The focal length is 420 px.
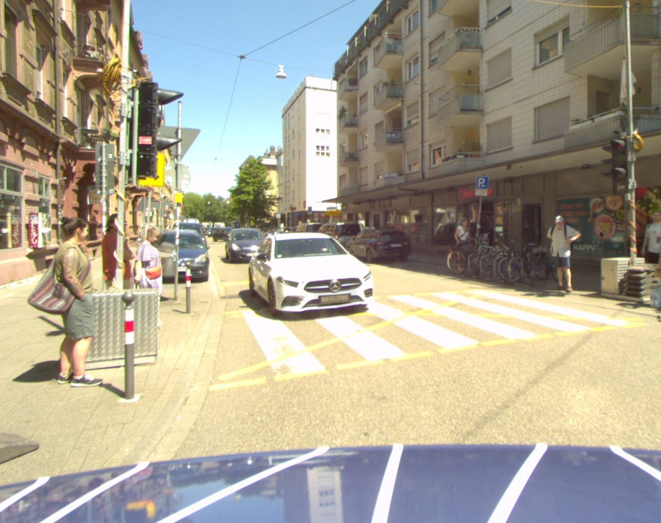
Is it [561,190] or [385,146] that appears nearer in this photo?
[561,190]

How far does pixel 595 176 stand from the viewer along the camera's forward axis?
1238 centimetres

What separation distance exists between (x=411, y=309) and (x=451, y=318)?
3.61 feet

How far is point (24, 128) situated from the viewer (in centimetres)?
1360

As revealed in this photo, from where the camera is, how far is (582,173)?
42.0 ft

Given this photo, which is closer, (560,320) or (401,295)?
(560,320)

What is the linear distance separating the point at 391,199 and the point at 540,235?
13183 millimetres

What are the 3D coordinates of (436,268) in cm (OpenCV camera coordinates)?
(424, 27, 1614)

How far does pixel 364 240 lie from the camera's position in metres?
18.9

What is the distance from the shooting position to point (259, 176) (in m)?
71.1

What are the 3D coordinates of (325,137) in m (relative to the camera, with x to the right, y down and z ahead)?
(-0.14, -14.91, 50.71)

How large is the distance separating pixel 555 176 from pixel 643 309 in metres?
8.20

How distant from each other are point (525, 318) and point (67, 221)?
17342 mm

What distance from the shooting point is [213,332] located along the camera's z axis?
7520mm

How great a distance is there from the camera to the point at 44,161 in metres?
15.7

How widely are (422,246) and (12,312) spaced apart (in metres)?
21.5

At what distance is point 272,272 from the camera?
7.70 metres

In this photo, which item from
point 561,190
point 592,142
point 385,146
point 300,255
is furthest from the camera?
point 385,146

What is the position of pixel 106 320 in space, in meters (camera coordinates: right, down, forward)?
(-2.15, 0.57, 4.72)

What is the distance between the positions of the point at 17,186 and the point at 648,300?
16.2 meters

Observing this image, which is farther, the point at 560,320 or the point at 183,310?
the point at 183,310

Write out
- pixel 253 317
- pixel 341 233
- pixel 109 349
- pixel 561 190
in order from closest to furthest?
1. pixel 109 349
2. pixel 253 317
3. pixel 561 190
4. pixel 341 233

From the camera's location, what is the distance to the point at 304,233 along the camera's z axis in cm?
2935
